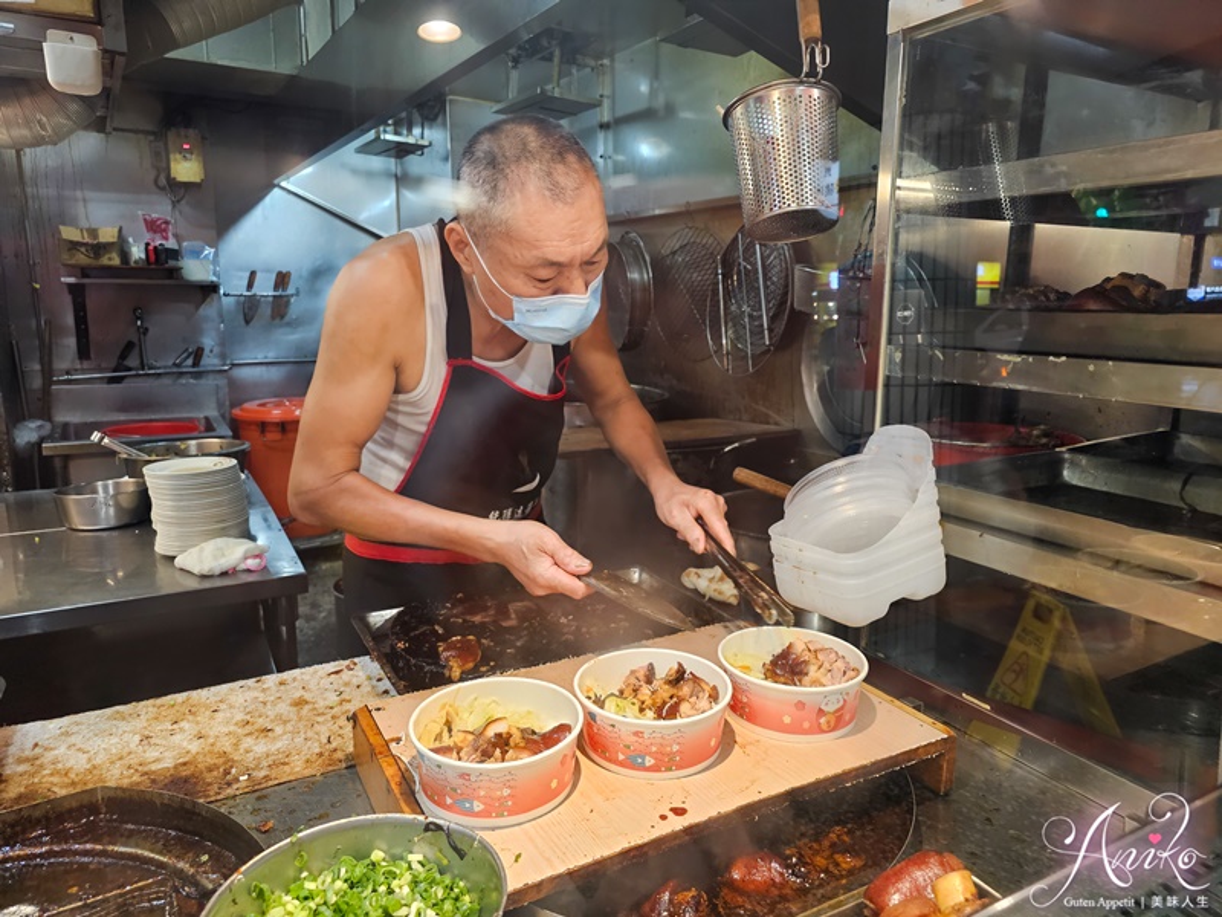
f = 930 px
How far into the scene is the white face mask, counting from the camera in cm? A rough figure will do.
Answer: 109
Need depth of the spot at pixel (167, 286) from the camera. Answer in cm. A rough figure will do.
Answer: 291
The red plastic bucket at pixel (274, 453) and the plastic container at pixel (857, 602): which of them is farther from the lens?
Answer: red plastic bucket
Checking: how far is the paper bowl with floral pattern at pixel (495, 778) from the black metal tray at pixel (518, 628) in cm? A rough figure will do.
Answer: 38
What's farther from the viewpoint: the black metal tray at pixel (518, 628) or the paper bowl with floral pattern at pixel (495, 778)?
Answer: black metal tray
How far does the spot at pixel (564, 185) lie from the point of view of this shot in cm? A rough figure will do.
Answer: 102
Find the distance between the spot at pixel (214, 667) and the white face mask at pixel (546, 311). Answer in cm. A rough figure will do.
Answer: 96
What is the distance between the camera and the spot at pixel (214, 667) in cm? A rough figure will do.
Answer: 161
